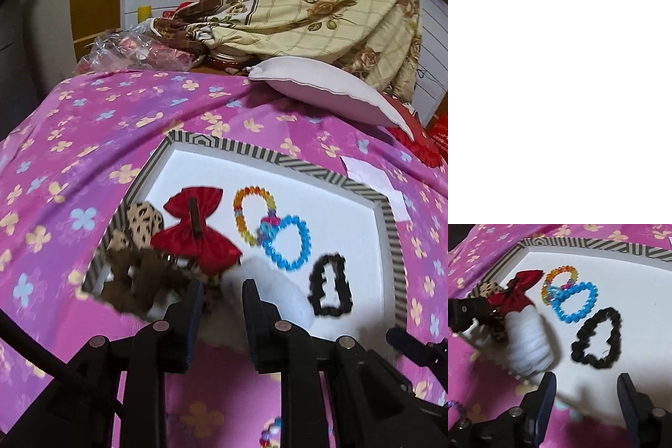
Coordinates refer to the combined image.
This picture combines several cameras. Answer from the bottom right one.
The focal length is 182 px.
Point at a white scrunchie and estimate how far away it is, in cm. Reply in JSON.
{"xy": [530, 341], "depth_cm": 17.2}
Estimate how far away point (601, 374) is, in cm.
18.4
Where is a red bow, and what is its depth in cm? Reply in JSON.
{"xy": [521, 288], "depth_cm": 27.0}
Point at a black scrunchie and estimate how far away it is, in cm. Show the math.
Location: (617, 335)
Edge pixels: (576, 337), (620, 338)
Apparent span = sqrt((620 - 576)^2 + (338 - 337)^2) = 44 px
True span: about 4.9 cm
Distance = focal length * true span / apparent span = 182 * 4.9 / 44 = 20.3 cm
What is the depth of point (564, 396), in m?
0.179
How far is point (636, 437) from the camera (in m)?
0.070
